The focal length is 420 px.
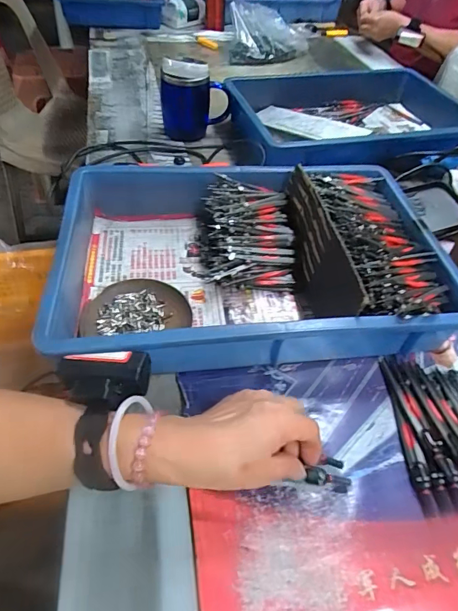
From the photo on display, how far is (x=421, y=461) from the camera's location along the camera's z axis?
391 millimetres

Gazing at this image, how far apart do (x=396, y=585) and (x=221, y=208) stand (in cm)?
41.4

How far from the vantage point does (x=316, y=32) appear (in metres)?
1.273

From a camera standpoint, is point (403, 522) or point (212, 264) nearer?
point (403, 522)

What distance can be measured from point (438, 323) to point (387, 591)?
0.228 meters

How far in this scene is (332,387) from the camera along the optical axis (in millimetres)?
448

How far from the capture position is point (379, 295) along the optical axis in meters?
0.418

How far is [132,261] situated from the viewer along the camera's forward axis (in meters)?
0.539

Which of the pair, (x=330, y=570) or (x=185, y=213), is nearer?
(x=330, y=570)

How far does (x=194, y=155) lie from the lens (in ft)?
2.376

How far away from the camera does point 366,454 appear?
40.2 cm

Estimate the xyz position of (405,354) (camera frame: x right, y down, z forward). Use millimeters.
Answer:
(199, 53, 473)

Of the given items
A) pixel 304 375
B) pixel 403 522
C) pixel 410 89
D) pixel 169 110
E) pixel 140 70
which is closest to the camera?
pixel 403 522

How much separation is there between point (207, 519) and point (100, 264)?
320 mm

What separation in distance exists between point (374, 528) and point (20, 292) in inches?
27.51

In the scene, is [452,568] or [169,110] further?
[169,110]

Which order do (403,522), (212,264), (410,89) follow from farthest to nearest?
(410,89)
(212,264)
(403,522)

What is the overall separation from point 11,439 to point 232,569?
7.50 inches

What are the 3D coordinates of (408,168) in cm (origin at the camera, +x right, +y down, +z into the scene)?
(30.5, -23.3, 68.2)

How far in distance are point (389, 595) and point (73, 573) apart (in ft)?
0.768

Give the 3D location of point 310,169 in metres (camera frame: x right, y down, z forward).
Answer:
(0.116, -0.195, 0.579)

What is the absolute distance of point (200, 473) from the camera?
12.07 inches

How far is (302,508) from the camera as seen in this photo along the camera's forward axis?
14.45 inches
